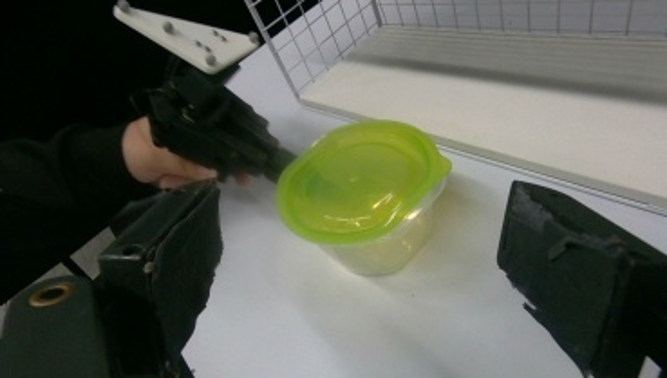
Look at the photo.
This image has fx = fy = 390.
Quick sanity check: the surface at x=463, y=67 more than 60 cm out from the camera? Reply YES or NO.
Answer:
NO
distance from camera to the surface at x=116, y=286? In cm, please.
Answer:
6.3 cm
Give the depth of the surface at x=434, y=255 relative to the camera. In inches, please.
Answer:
10.2 in
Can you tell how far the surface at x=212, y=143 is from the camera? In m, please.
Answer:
0.285 m
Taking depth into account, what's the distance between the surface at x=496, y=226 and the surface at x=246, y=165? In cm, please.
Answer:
18.1 cm
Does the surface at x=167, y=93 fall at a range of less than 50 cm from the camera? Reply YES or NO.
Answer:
YES
